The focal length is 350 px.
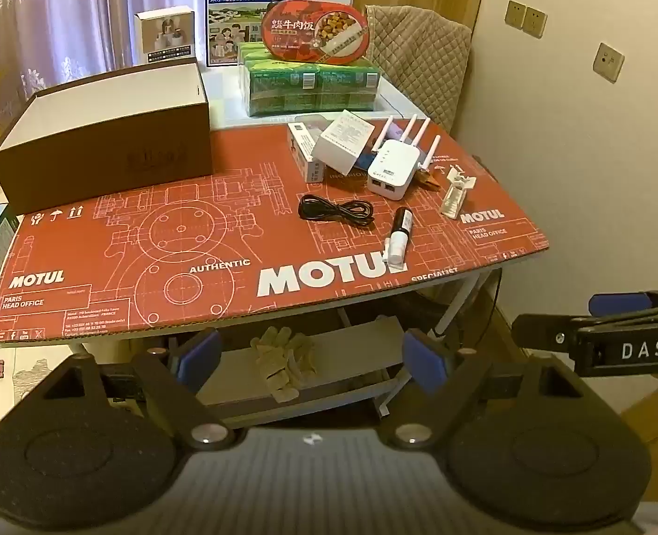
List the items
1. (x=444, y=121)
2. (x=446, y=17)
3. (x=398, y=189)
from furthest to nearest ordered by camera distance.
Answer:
(x=444, y=121) → (x=446, y=17) → (x=398, y=189)

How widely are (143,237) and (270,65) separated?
41.0 centimetres

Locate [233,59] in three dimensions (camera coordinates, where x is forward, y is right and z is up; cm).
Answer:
(79.3, -25.4, 55.6)

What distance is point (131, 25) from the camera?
3.831 feet

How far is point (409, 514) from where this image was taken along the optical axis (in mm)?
42

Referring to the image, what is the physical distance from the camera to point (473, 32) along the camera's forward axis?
0.990 meters

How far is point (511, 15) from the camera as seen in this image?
80.9cm

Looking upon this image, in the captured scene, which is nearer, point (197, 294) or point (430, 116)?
point (197, 294)

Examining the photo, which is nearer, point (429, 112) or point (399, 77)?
point (399, 77)

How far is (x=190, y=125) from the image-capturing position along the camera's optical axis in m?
0.412

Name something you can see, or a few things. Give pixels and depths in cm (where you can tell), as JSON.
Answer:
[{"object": "white plastic clip", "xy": [456, 193], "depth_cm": 47.8}, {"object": "red MOTUL mat", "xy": [136, 251], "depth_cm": 37.1}, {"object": "milk carton box", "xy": [248, 13], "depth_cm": 70.0}, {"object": "open brown box", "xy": [103, 139], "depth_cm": 36.6}, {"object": "coiled black cable", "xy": [337, 211]}, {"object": "red food tray", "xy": [318, 31], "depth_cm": 56.3}]

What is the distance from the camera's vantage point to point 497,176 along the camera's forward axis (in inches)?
43.93

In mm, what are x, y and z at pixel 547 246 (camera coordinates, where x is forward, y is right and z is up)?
(469, 344, 28)

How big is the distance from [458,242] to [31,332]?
1.769ft

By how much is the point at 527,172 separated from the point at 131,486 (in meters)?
1.215

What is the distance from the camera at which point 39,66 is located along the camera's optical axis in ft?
3.583

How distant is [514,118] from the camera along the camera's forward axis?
3.166 feet

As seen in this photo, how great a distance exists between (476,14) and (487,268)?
1086mm
